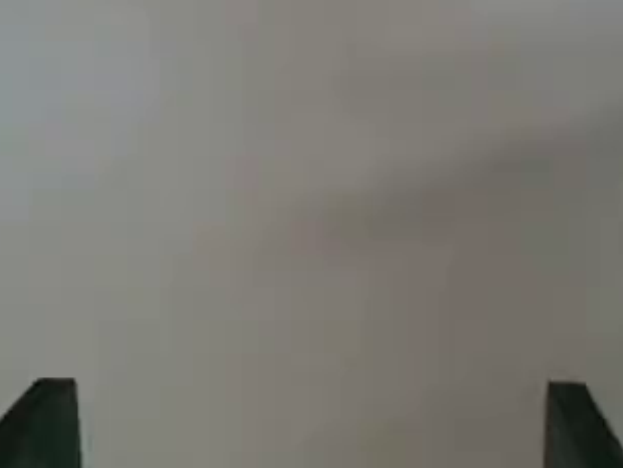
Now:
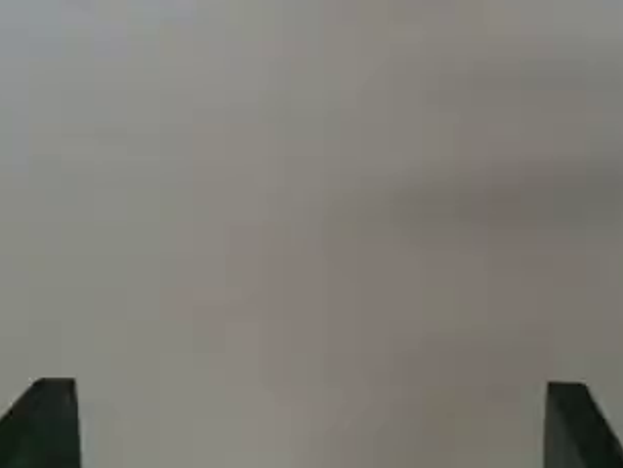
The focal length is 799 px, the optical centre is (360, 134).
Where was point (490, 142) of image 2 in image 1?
[463, 204]
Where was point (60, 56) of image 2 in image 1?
out of view
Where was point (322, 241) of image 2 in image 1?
[303, 358]
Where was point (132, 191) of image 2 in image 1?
[74, 356]
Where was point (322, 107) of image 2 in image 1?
[269, 210]
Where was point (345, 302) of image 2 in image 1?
[344, 420]
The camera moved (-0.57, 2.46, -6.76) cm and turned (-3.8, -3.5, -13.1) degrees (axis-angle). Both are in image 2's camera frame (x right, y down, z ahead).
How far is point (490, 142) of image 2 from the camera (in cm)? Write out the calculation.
In image 1: (463, 204)
Lens distortion: small
With the camera's turn undone = (463, 204) rotated by (3.8, 3.5, 13.1) degrees = (499, 179)
Disparity in y = 179 - 142 = 37 px
Pixels from centre = 179 - 134 = 45 px
Depth = (focal length * move down - pixels from centre * move ahead) / disparity = (799 * 2.46 - 45 * (-6.76)) / 37 = (1965.54 - (-304.2)) / 37 = 2269.74 / 37 = 61.3 cm
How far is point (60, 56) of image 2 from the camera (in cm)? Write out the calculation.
In image 1: out of view, so can't triangulate
Depth by eye: about 58.2 cm
